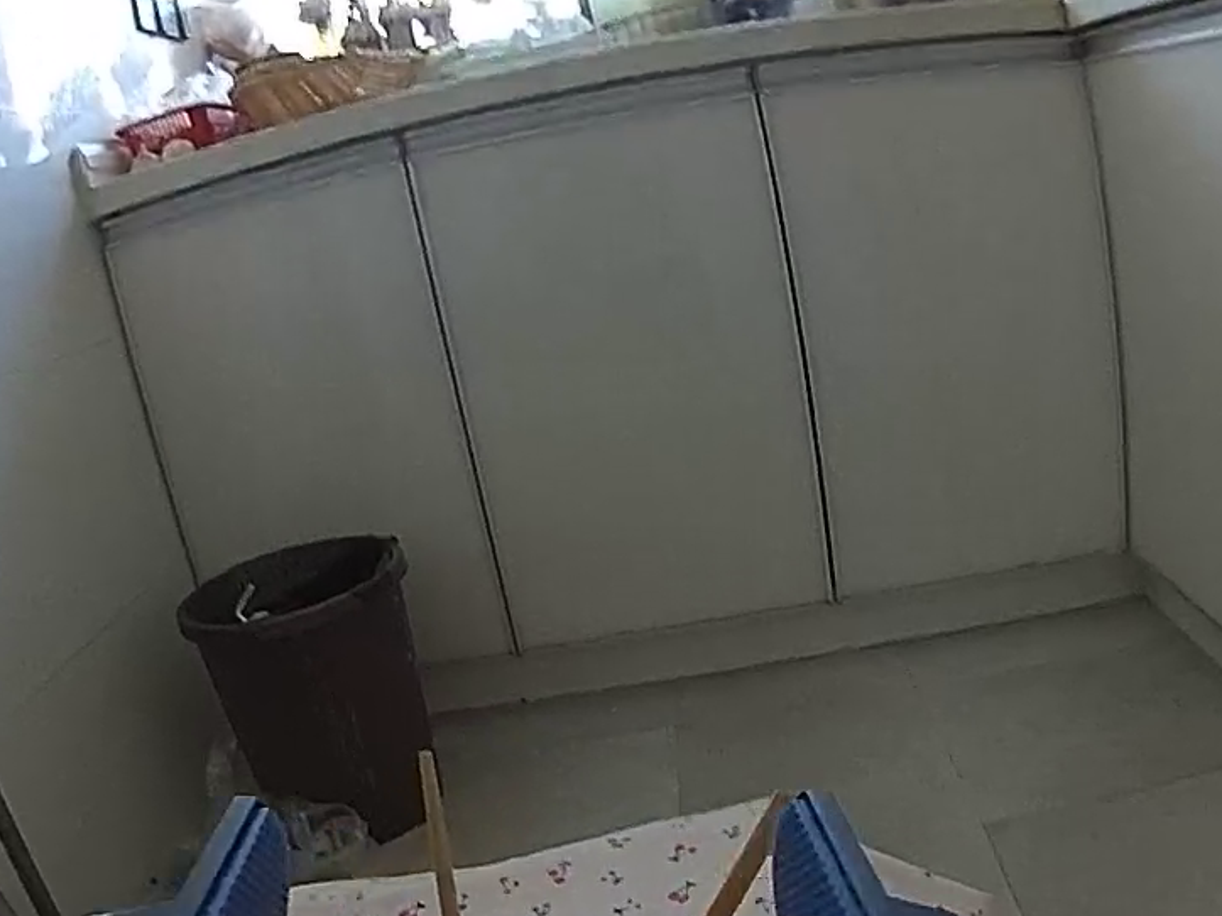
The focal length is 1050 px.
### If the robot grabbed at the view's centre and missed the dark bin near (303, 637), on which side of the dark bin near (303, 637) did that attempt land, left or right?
right

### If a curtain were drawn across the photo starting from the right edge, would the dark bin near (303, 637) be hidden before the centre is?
no

